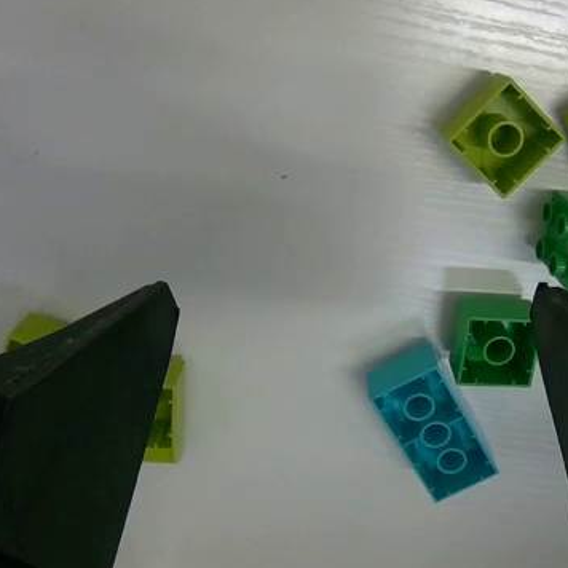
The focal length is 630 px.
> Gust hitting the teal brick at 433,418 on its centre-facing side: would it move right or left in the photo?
right
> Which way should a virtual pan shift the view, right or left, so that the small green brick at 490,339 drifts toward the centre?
right
